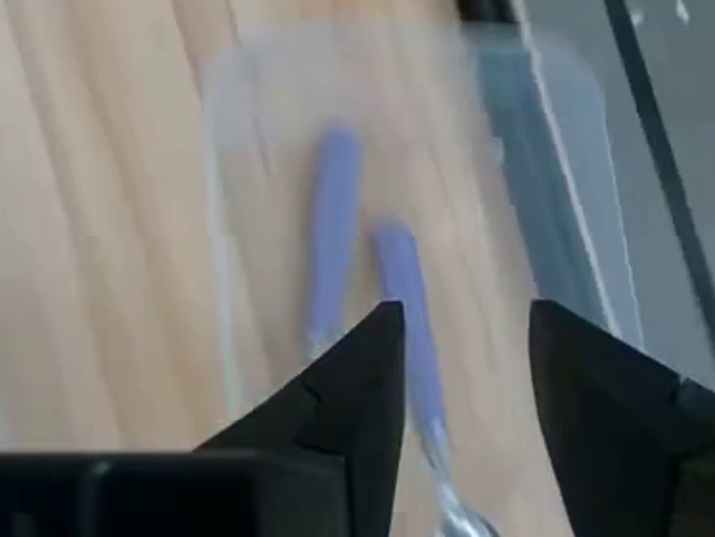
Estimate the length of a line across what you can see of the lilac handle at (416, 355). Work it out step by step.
Physical span ≈ 10.1 cm
Endpoints: (390, 222), (436, 453)
Apparent span = sqrt((436 - 390)^2 + (453 - 222)^2) = 236 px
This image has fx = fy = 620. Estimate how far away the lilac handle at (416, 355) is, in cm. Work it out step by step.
Distance = focal length * physical span / apparent span = 620 * 10.1 / 236 = 26.5 cm
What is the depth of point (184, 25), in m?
0.249
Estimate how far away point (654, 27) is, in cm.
157.9
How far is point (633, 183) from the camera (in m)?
1.486
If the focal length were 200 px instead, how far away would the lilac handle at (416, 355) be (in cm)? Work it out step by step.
Distance = focal length * physical span / apparent span = 200 * 10.1 / 236 = 8.6 cm
